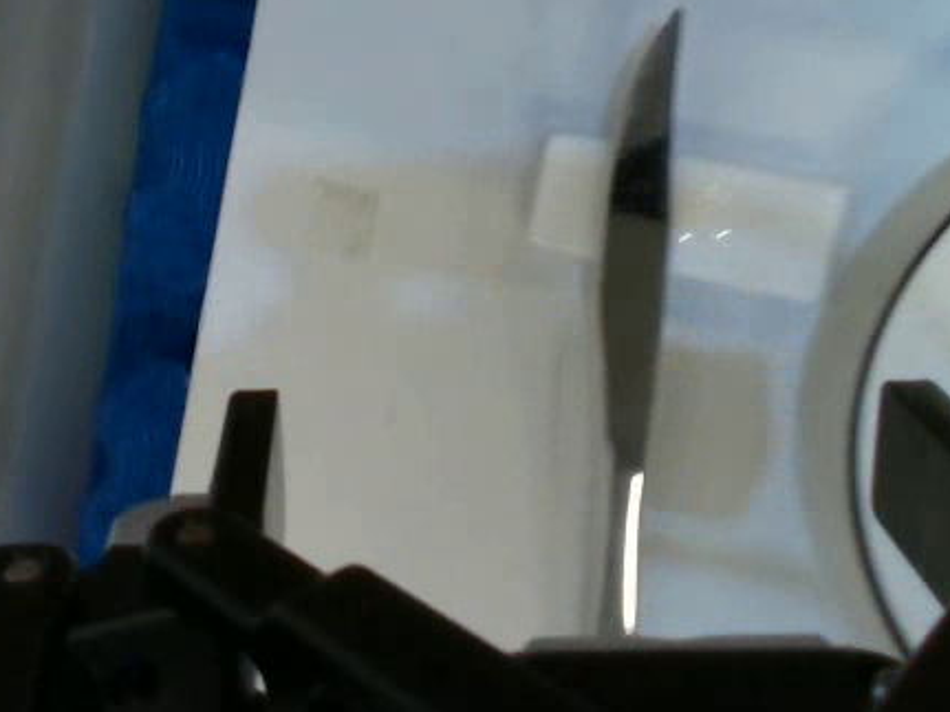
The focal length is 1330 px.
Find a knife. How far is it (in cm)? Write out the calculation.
Pixel: (638, 214)
Edge pixels: (603, 320), (660, 325)
Size in pixels = √((660 - 603)² + (325 - 320)²) = 57 px
Real size ≈ 1.5 cm
Distance from the camera = focal length × real size / size in pixels = 1330 × 1.5 / 57 = 35.0 cm
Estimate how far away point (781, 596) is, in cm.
34.9
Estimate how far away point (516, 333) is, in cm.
36.9
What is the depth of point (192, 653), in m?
0.117
